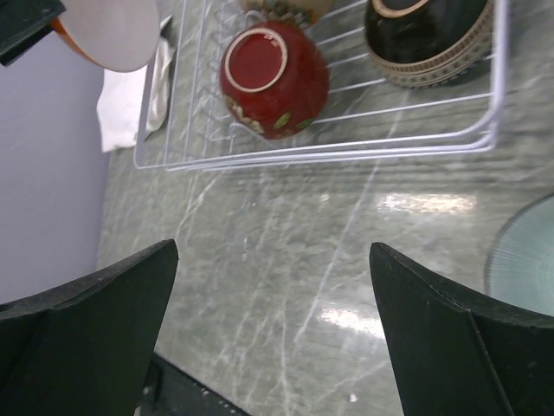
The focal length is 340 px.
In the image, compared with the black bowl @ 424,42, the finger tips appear lower.
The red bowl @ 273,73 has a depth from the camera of 11.8 in.
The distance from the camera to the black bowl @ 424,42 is 9.7 in.
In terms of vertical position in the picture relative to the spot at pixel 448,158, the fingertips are further down.
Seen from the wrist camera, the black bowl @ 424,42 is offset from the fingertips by 4.2 in right.
